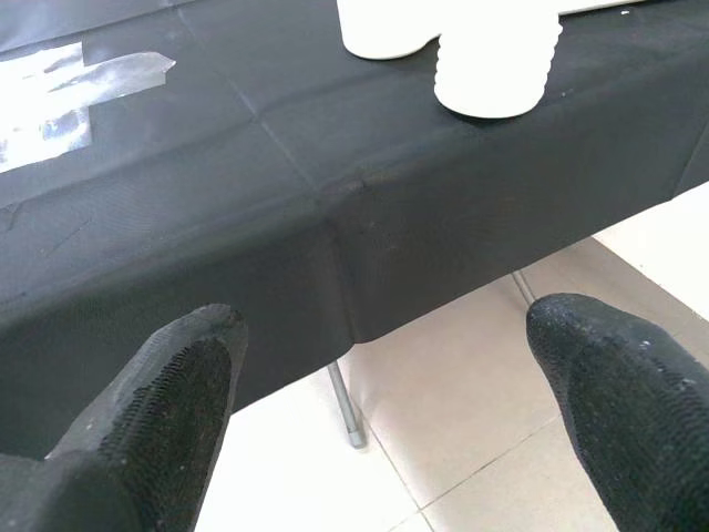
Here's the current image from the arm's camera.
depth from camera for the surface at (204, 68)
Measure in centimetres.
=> It's about 30.7 centimetres away.
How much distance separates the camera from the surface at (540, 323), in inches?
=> 3.8 inches from the camera.
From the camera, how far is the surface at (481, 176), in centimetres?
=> The depth is 23.9 centimetres.
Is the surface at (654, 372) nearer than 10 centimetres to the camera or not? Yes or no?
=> yes
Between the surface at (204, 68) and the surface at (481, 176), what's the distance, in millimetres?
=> Roughly 202 millimetres in a straight line.
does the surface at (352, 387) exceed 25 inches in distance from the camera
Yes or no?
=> yes
